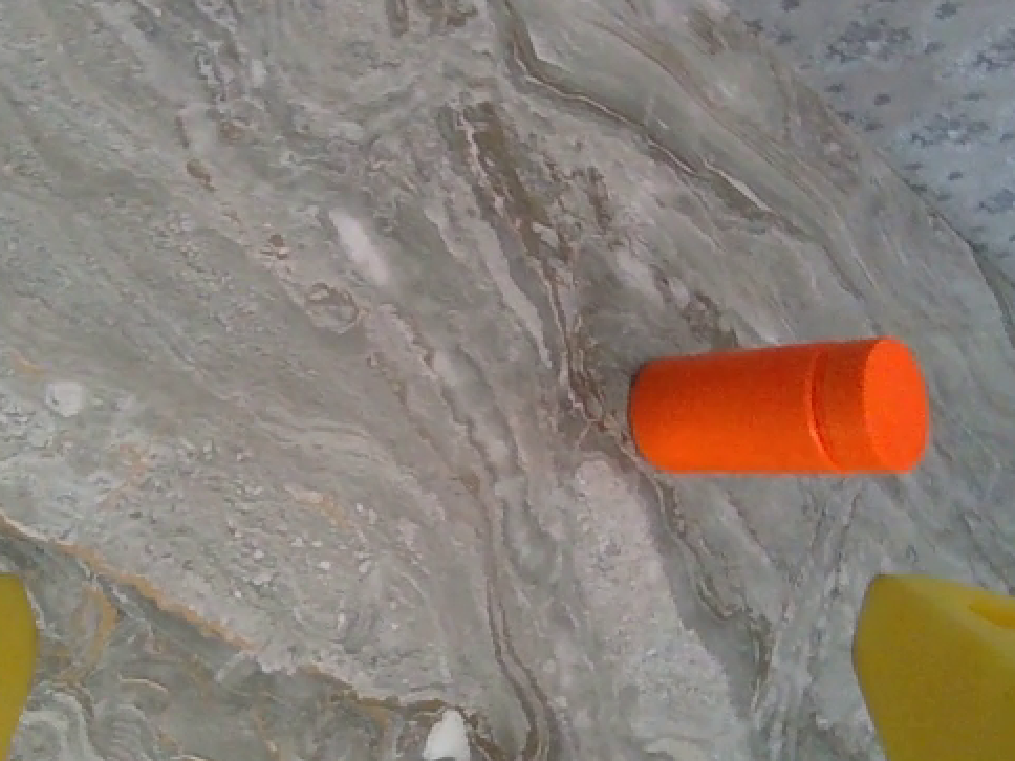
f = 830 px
The estimated width of the bottle is 2.0 in.
Measured from the camera, the bottle is 12.5 in away.
Taking its longest dimension, the bottle measures about 4.7 in.
